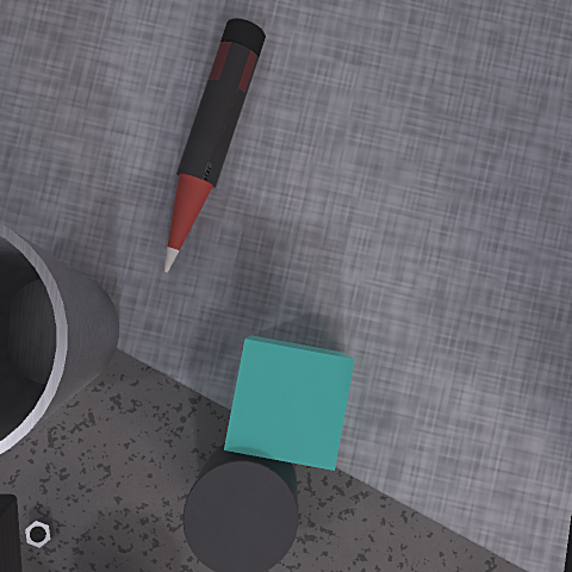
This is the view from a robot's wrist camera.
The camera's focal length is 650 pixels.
1. How far do I need to slide sideways to line up with the cylinder at x=242, y=513? (in inches) Return JSON. Count right as positive.
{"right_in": -0.8}
2. Relative to the gripper, where exactly is the marker at x=213, y=126: left/right, above/below, ahead/behind? (in inches) Return JSON. Positive means right and up and forward.
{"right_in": -1.4, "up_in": 3.2, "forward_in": 6.6}
3. Work out how much the end effector should move sideways and vertically to point at the spot at pixel x=476, y=265. (in inches) Return JSON. Use signs: + is right and up.
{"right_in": 3.0, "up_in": 0.9}
